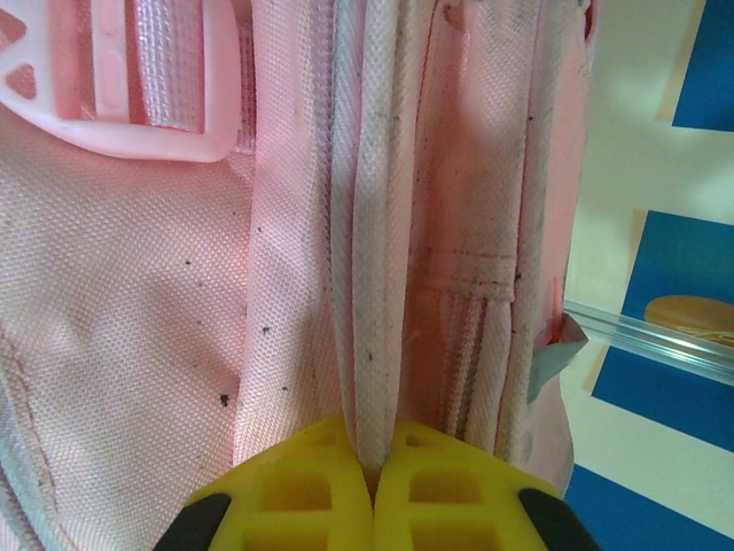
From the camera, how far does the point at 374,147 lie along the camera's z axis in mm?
68

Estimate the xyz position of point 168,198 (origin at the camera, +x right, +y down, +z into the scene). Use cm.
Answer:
(-4.3, -1.6, 9.7)

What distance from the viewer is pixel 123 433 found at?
99 mm

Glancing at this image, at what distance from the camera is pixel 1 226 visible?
0.09 m

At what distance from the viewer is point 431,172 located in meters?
0.09

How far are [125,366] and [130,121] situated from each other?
0.05m

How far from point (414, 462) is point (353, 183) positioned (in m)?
0.04

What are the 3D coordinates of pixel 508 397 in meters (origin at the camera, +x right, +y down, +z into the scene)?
(0.028, 0.025, 0.089)

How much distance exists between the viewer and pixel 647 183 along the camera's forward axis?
52.2cm

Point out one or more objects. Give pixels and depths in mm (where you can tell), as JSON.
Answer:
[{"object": "backpack", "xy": [138, 299], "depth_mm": 97}, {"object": "white strap buckle", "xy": [126, 115]}]

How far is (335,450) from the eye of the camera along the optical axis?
0.08 m

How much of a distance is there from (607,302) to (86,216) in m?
0.78

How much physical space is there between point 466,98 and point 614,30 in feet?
1.43

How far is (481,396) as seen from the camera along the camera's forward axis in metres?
0.09

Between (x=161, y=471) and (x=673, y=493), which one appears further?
(x=673, y=493)

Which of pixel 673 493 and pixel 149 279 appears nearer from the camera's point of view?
pixel 149 279

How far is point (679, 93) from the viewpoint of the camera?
0.43m

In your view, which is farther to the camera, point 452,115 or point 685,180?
point 685,180
